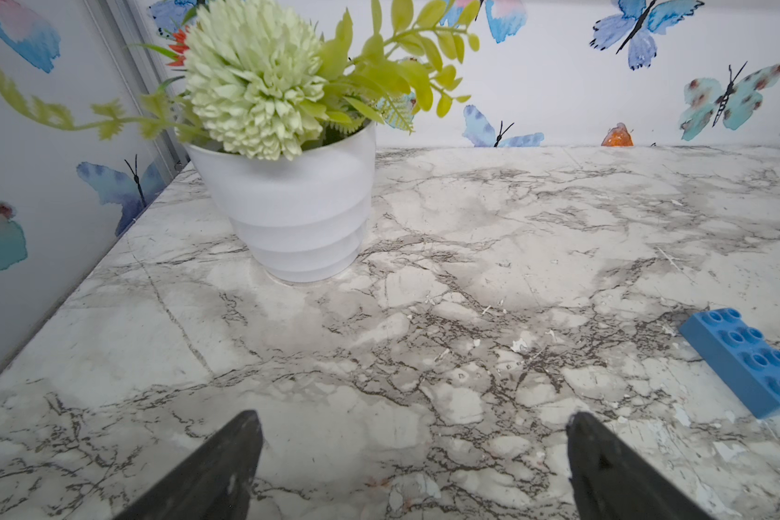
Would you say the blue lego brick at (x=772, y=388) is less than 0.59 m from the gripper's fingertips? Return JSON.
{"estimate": true}

